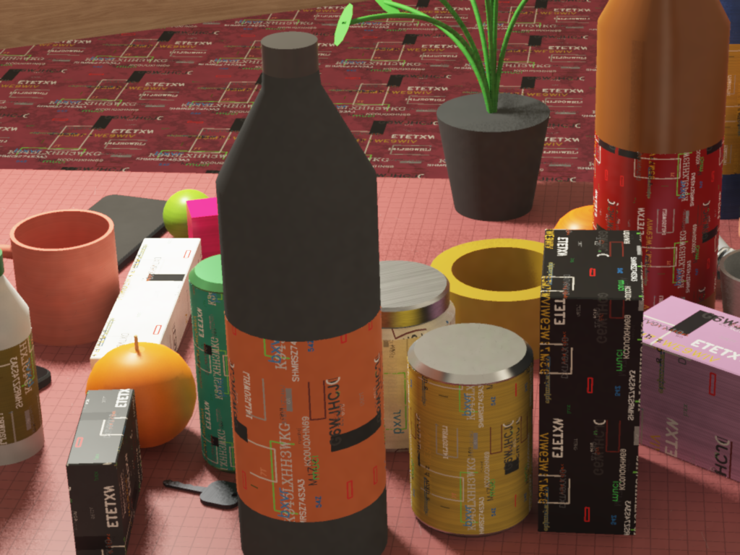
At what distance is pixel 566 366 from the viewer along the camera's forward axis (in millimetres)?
1065

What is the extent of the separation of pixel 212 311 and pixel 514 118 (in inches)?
18.10

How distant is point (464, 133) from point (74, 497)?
53.9 centimetres

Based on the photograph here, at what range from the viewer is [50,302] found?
1.341m

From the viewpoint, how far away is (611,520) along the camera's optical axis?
1.105 metres

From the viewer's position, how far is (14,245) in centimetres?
133.9

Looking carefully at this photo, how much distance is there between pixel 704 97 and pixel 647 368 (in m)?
0.190

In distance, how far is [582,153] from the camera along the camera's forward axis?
3586mm

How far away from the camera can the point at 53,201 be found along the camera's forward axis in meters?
1.603

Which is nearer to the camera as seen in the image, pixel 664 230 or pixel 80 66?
pixel 664 230

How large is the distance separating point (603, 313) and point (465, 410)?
0.097 meters

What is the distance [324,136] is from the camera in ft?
3.227

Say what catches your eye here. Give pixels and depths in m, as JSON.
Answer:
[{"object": "box", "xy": [105, 472], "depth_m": 1.078}, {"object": "can", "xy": [470, 429], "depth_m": 1.075}]

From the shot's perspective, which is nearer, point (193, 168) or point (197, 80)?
point (193, 168)

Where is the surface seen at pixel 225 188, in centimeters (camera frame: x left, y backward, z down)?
(7.7, -99.8, -4.8)

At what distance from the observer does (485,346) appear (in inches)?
43.14

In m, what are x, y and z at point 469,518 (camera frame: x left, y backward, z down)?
(-0.059, -1.101, 0.142)

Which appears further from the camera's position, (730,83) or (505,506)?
(730,83)
